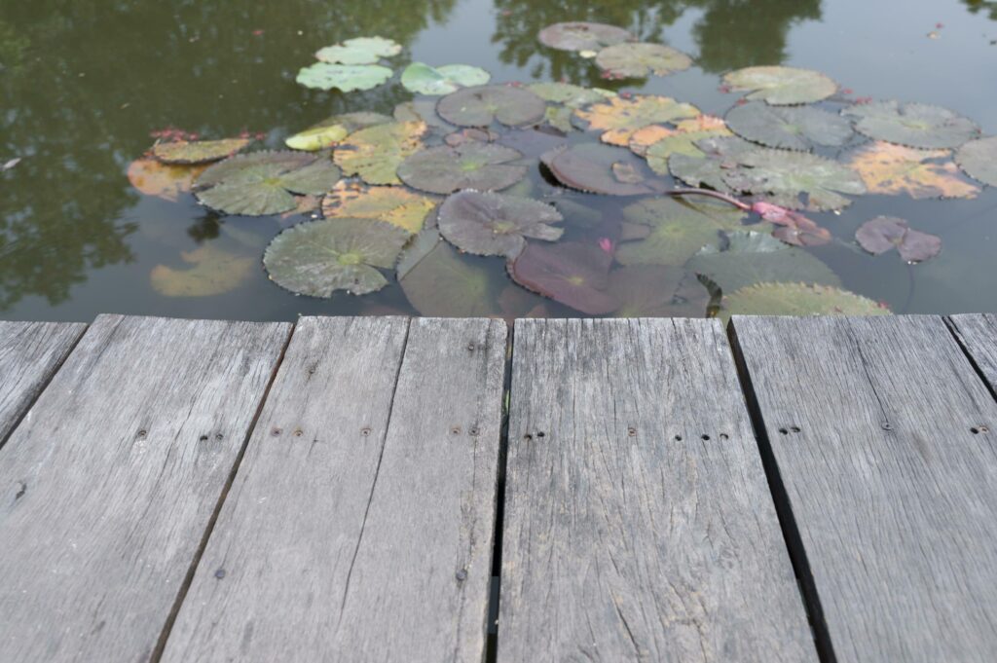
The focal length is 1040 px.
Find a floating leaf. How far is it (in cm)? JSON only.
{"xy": [797, 301], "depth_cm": 136.0}
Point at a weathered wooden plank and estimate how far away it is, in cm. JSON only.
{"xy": [359, 503], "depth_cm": 76.1}
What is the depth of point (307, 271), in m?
1.446
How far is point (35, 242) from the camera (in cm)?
155.8
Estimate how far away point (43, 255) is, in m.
1.537
